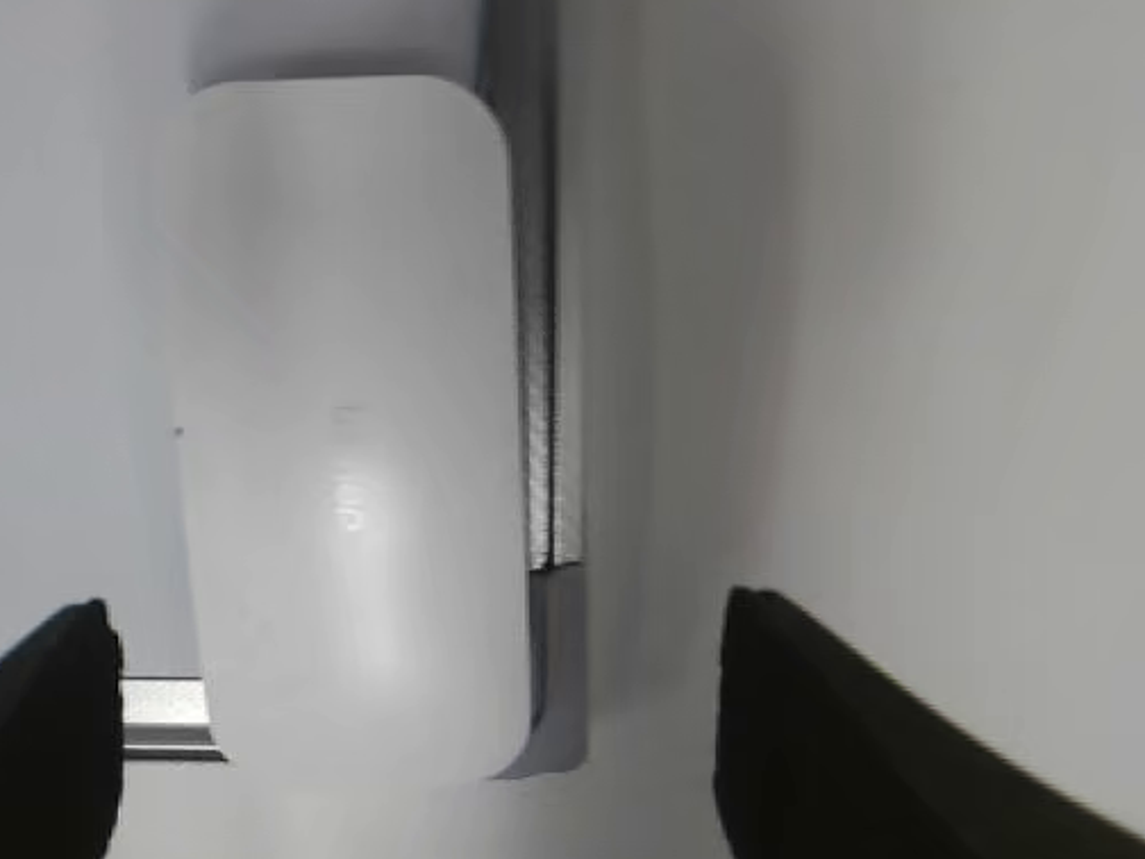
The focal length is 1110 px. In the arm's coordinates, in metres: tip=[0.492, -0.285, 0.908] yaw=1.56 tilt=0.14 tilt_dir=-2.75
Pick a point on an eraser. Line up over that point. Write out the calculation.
Eraser: at (341, 423)
Going straight down, the gripper lands at: (433, 429)
Offset right in the image ≈ -0.017 m
Offset up in the image ≈ 0.001 m
Image right, in the arm's axes = (cos(yaw), sin(yaw)) = (cos(1.56), sin(1.56)) = (0.011, 1.000)
Image up, in the arm's axes = (-sin(yaw), cos(yaw)) = (-1.000, 0.011)
Move = offset right × image right + offset up × image up = -0.017 × (0.011, 1.000) + 0.001 × (-1.000, 0.011) = (-0.001, -0.017) m
Target = tip + move = (0.492, -0.285) + (-0.001, -0.017) = (0.491, -0.302) m
Distance to move = √((-0.001)² + (-0.017)²) = 0.017 m
Lined up already (within 0.02 m)? 0.017 < 0.02, so yes
